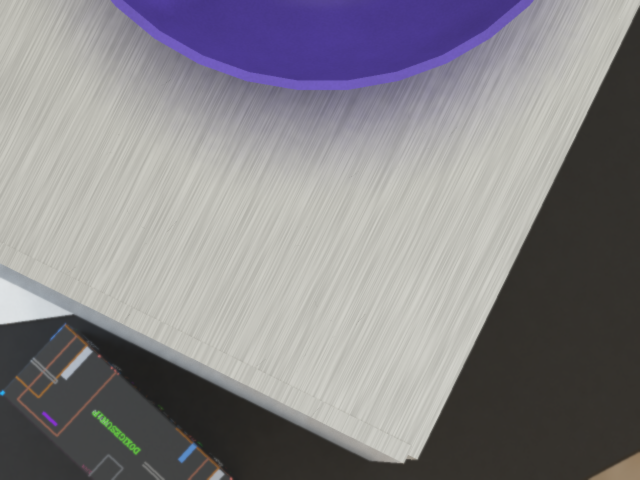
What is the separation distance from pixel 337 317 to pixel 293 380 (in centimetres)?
2.6

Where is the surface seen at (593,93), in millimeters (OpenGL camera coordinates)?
(92, 49, -869)

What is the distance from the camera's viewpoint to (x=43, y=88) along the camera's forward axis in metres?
0.87

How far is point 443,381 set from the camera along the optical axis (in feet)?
2.82

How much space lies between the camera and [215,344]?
2.826 feet

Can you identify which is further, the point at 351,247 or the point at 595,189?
the point at 595,189

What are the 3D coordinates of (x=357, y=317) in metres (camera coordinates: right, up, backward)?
(0.013, -0.026, -0.862)

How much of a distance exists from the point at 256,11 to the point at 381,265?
0.309 ft

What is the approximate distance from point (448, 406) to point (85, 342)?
0.21m

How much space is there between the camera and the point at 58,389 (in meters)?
1.33

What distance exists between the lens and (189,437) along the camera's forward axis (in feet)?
4.42

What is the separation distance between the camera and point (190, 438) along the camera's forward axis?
134.6 cm

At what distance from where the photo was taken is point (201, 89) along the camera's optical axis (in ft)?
2.85

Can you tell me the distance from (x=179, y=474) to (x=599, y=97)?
0.32 m

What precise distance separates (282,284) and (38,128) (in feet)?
0.32

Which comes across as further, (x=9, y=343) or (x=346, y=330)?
(x=9, y=343)

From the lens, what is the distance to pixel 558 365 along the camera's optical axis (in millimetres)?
1409

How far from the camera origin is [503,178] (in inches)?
34.10

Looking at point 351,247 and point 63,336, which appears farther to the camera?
point 63,336

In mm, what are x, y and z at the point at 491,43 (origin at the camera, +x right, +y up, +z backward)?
(58, 66, -870)

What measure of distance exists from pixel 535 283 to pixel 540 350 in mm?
37
